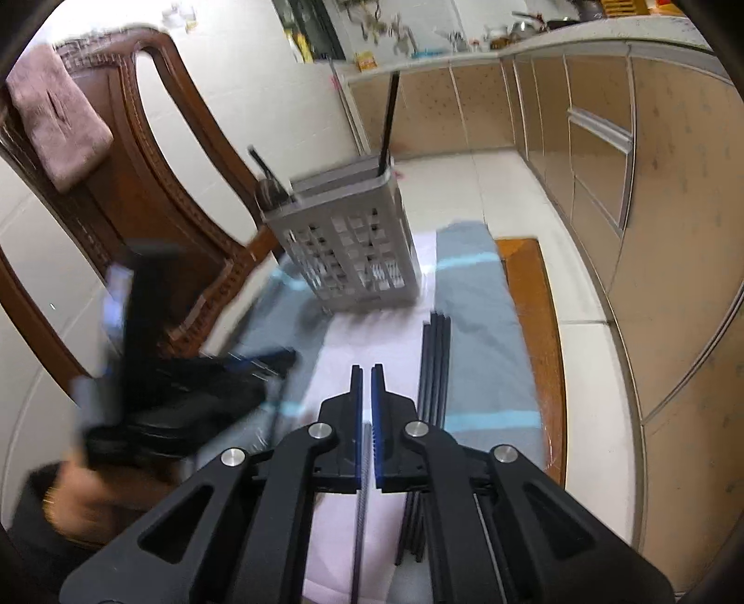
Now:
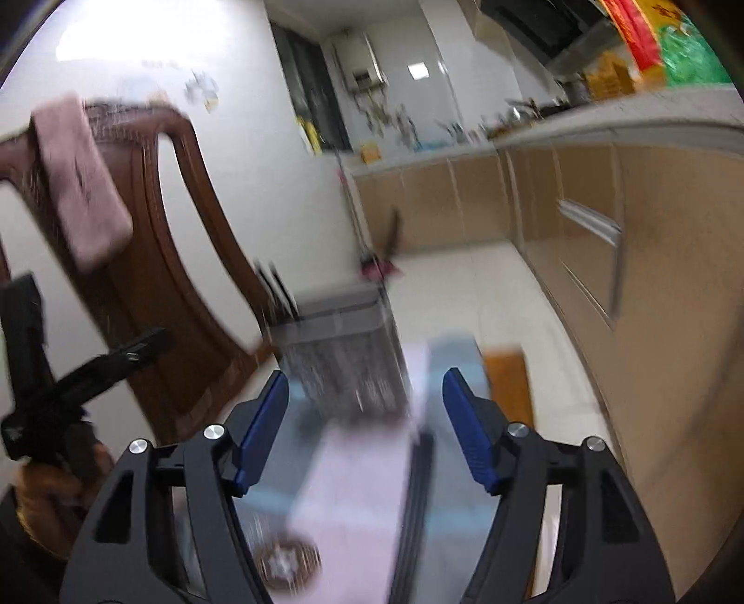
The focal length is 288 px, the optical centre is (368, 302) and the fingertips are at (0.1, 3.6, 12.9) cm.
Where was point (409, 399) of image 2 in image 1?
[419, 283]
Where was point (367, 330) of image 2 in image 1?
[368, 189]
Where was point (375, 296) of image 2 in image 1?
[377, 163]
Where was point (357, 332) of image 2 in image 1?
[357, 192]
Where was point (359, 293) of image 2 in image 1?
[359, 162]
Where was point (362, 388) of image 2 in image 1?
[365, 262]
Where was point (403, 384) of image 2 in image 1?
[411, 261]
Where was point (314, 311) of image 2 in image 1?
[310, 186]
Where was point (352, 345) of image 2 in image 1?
[353, 213]
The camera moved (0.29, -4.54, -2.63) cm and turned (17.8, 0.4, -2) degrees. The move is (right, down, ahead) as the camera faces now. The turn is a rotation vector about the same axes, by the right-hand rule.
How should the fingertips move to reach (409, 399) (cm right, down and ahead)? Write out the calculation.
Same point in image 1: (419, 283)
Lens distortion: too large to triangulate
Depth ≈ 35.4 cm
Right of the camera ≈ 5.3 cm
Down from the camera ≈ 12.6 cm
From the fingertips = (right, down, depth) − fingertips = (5.3, 12.6, 35.4) − (0.1, 3.6, 12.9) = (5.2, 9.0, 22.5) cm
Between the fingers? no
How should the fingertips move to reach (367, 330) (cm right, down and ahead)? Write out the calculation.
Same point in image 1: (368, 189)
Lens distortion: too large to triangulate
Depth ≈ 29.1 cm
Right of the camera = (x − centre x) × depth ÷ focal length = (367 − 368) × 29.1 ÷ 288 = -0.1 cm
Down from the camera = (y − centre y) × depth ÷ focal length = (330 − 302) × 29.1 ÷ 288 = 2.8 cm
From the fingertips = (right, down, depth) − fingertips = (-0.1, 2.8, 29.1) − (0.1, 3.6, 12.9) = (-0.2, -0.8, 16.2) cm
Between the fingers? no
